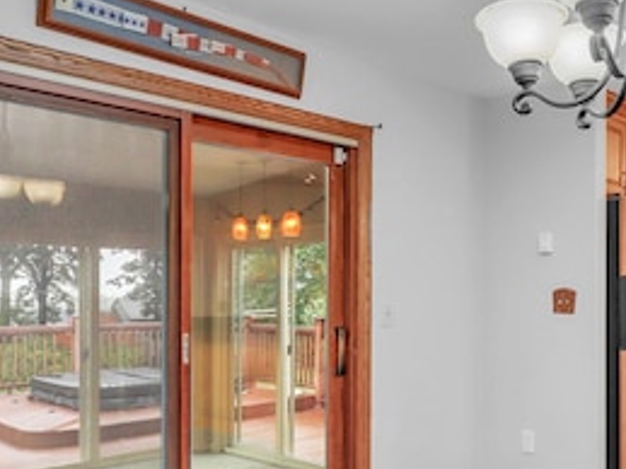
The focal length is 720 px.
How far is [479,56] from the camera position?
12.1 feet

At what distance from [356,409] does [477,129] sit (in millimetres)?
1908

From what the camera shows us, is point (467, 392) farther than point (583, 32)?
Yes

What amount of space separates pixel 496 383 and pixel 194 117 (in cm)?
232

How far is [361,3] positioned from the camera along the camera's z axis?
10.4 feet

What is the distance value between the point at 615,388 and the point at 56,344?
2802 mm

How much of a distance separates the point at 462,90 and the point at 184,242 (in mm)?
2000

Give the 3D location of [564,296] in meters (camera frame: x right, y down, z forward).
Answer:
(1.46, 0.35, 3.97)

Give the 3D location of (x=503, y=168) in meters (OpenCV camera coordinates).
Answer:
(1.19, -0.41, 4.36)

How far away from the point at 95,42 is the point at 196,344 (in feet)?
4.23

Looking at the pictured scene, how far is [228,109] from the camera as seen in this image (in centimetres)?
341

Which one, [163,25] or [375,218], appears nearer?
[163,25]

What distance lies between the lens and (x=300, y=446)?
3.76 m

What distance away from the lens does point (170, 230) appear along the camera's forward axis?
10.7ft

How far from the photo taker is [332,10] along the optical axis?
3293 millimetres

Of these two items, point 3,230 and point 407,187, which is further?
point 407,187

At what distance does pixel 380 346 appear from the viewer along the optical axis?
3.86 m

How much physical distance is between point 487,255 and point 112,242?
7.41ft

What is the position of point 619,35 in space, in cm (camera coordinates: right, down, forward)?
(77, -50, 172)

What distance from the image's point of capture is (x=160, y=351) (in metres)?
3.21

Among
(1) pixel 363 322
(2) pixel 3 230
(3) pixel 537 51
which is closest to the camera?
(3) pixel 537 51

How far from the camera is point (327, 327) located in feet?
12.4

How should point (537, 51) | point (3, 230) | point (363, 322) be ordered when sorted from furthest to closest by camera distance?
point (363, 322) > point (3, 230) > point (537, 51)
